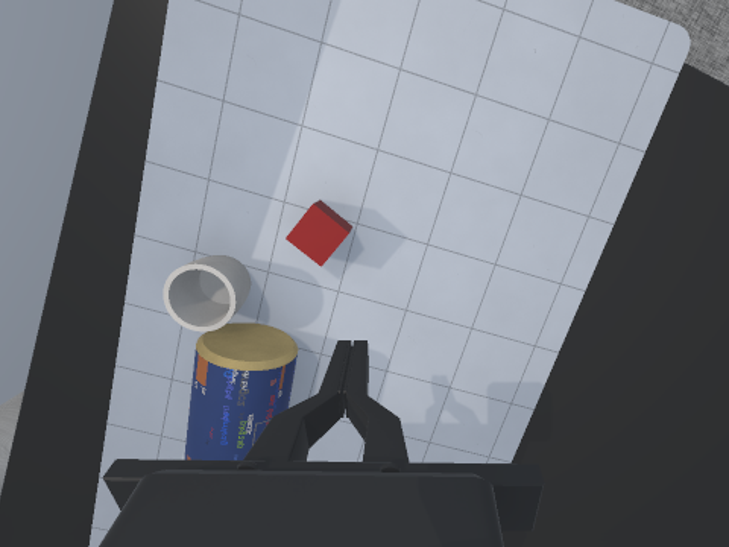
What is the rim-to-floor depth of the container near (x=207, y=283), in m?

0.043 m

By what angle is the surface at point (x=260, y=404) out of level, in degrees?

36 deg

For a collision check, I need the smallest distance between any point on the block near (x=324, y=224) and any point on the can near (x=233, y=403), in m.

0.068 m

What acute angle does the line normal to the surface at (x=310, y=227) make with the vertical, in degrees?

0 deg

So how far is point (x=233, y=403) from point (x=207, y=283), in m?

0.106 m

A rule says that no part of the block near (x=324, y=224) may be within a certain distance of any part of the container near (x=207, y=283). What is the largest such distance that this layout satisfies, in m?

0.048 m

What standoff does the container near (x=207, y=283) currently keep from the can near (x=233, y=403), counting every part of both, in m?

0.004 m

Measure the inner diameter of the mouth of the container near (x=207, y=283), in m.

0.044 m

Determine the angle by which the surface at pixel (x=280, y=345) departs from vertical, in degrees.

0 deg

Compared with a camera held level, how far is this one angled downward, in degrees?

75 deg

